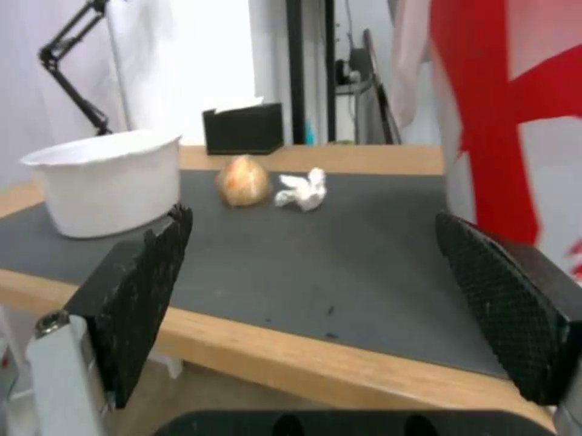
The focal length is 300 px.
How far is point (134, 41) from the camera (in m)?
1.037
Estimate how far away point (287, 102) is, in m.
1.180
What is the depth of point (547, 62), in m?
0.159
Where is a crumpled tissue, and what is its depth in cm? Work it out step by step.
Pixel: (301, 191)
Edge pixels: (277, 193), (326, 188)
Span in the image = sqrt((326 - 277)^2 + (193 - 188)^2) = 49 px
Actual span: about 8.0 cm
Distance = focal length * actual span / span in the image = 300 * 8.0 / 49 = 49.0 cm
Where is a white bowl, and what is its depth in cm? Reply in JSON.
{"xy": [103, 182], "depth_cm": 40.8}
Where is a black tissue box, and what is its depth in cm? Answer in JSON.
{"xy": [242, 128], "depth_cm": 86.0}
